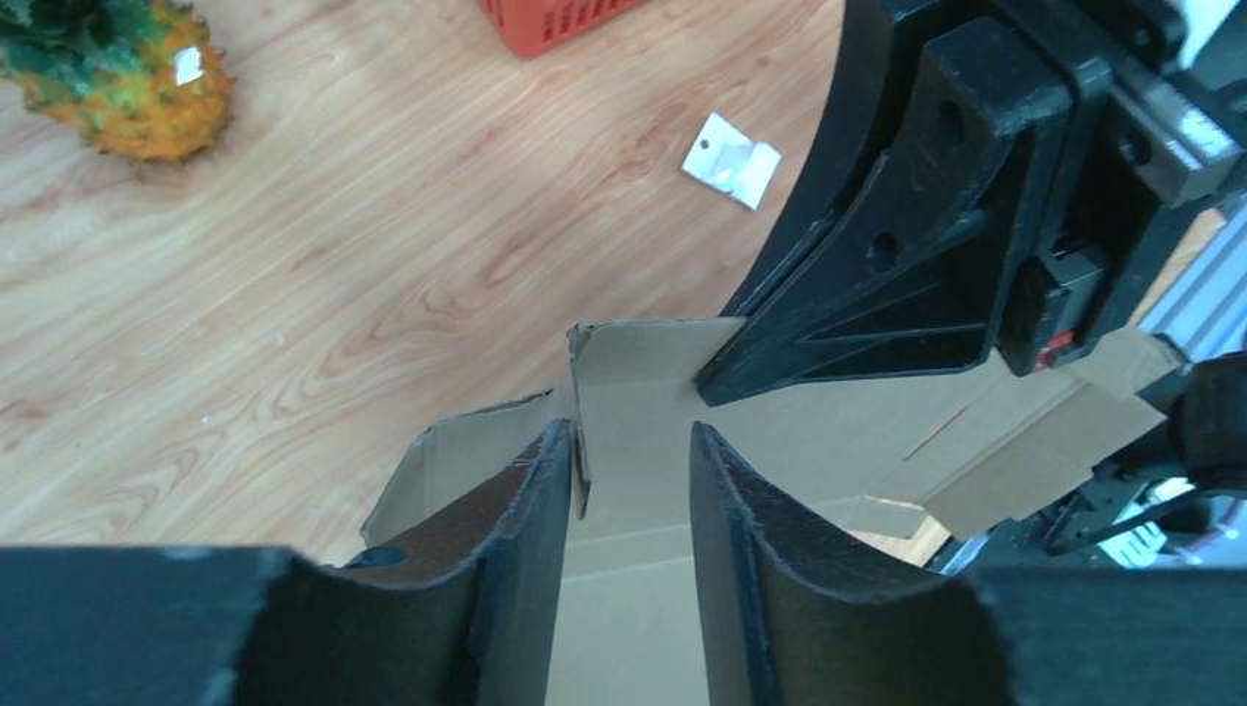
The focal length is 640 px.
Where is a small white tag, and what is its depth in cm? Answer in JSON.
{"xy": [730, 162], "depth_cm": 48.1}
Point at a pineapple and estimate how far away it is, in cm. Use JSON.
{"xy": [115, 66], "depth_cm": 32.5}
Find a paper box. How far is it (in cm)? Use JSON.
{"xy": [963, 447], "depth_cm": 29.1}
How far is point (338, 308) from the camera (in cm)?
41.6
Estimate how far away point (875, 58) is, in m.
0.12
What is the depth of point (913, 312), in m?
0.16
